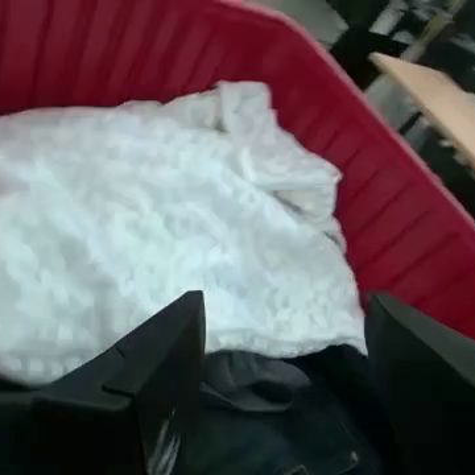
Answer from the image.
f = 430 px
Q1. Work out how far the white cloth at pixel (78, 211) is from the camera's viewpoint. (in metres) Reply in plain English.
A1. Maybe 0.282 meters.

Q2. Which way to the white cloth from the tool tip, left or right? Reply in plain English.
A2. Should be left.

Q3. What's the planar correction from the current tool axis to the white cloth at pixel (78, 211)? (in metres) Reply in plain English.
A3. Go 0.121 meters left and 0.026 meters down.

